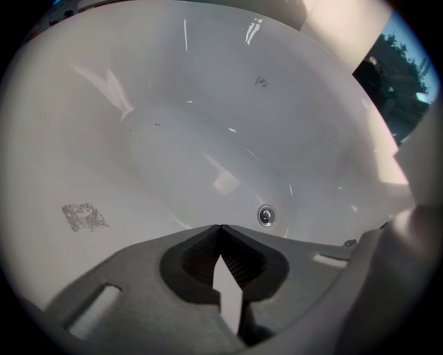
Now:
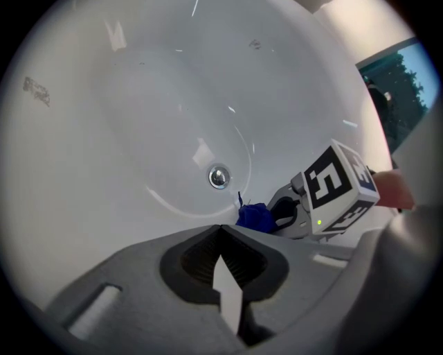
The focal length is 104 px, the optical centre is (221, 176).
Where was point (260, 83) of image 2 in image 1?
[277, 122]
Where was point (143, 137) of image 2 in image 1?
[195, 202]
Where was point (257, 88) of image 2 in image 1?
[275, 127]
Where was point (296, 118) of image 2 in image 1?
[315, 144]
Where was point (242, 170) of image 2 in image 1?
[281, 202]
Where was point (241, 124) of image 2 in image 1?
[269, 163]
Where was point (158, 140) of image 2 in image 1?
[209, 201]
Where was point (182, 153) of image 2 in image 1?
[232, 206]
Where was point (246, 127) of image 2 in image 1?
[275, 164]
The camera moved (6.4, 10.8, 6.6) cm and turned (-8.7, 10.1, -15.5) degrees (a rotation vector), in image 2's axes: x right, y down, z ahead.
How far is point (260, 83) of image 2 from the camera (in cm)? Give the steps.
Match in image 1: (277, 122)
Lens distortion: too large to triangulate
Depth ~ 25.3 cm
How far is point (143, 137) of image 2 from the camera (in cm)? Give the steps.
Match in image 1: (195, 202)
Lens distortion: too large to triangulate
Depth ~ 23.5 cm
